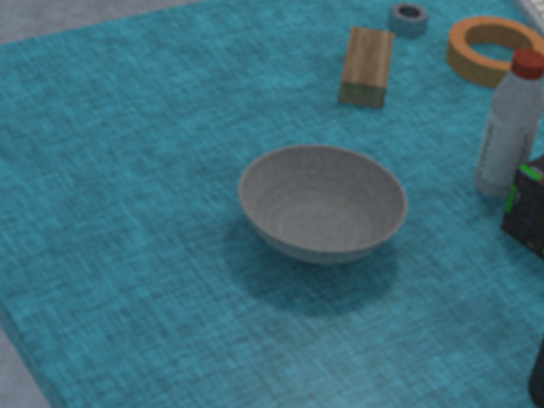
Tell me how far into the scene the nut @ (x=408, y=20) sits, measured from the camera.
124.4 cm

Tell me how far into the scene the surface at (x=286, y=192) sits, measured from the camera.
100.9 cm

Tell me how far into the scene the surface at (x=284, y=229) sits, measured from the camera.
98.3 cm

